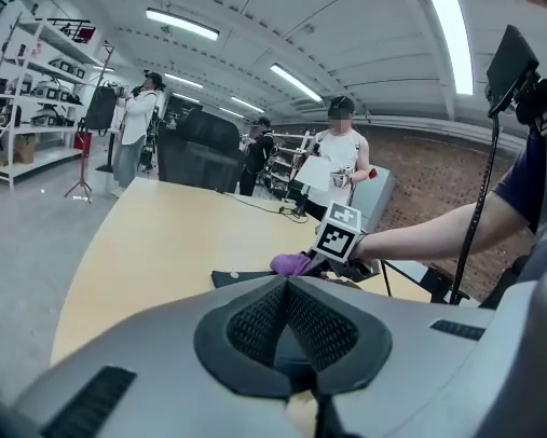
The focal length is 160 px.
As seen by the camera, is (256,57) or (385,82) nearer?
(385,82)

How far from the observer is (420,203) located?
2.15 meters

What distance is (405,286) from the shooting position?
20.92 inches

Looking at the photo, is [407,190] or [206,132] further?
[407,190]

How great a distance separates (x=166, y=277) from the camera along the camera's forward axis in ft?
0.93

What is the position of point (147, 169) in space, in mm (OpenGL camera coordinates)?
(-2677, 953, -2887)

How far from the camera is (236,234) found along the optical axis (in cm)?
53.4

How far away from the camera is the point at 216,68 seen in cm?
287.3

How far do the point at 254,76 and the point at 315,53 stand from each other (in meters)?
2.04

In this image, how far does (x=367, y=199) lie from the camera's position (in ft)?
7.94

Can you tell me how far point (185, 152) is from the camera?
29.88 inches

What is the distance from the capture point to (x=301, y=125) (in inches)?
169.50

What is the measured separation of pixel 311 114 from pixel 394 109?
2.25m

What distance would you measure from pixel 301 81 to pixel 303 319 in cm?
337.1

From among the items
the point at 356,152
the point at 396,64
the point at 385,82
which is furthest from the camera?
the point at 385,82

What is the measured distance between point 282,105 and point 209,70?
231.3cm

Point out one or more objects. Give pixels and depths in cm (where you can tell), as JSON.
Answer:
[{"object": "cloth", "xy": [290, 262], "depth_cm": 37.1}, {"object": "backpack", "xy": [246, 276]}]

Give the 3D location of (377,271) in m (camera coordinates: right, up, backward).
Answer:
(0.205, -0.111, -0.289)
